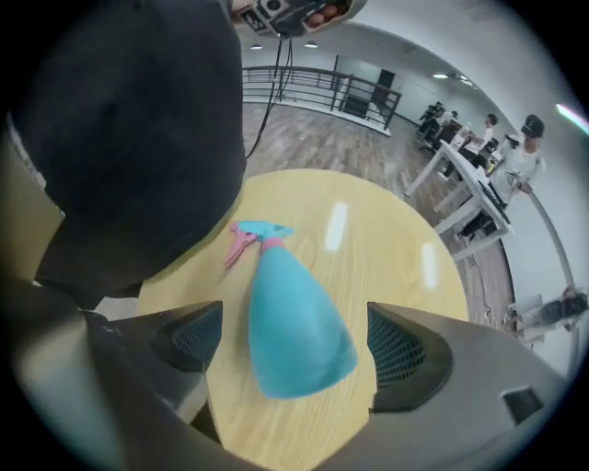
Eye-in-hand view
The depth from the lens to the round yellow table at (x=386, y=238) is 0.22 meters.
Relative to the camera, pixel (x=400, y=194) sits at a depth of 1.45 meters.
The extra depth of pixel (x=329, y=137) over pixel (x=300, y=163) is 0.44 meters.
